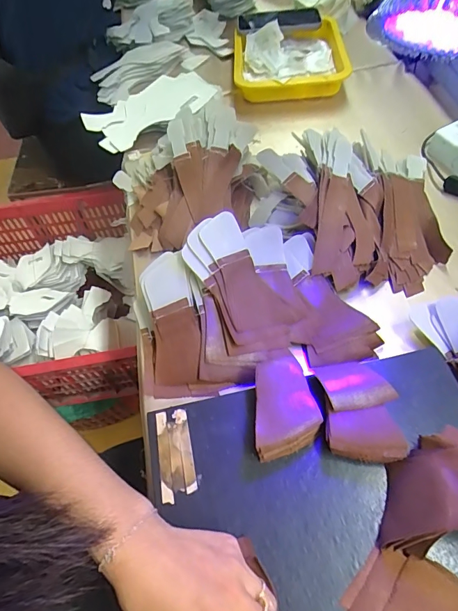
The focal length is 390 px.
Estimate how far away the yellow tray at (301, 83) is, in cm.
73.8
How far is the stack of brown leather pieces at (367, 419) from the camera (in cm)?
36.2
